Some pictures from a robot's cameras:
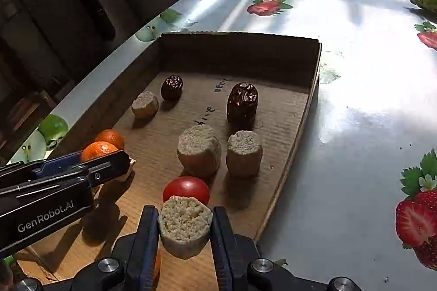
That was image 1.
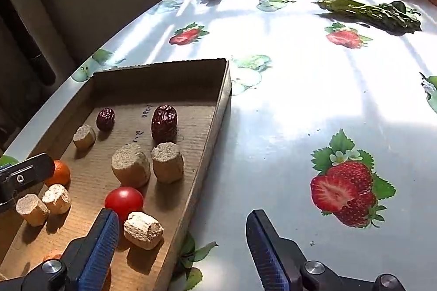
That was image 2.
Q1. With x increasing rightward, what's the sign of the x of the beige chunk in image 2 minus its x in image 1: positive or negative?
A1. negative

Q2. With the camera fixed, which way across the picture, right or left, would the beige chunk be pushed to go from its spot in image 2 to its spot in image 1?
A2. right

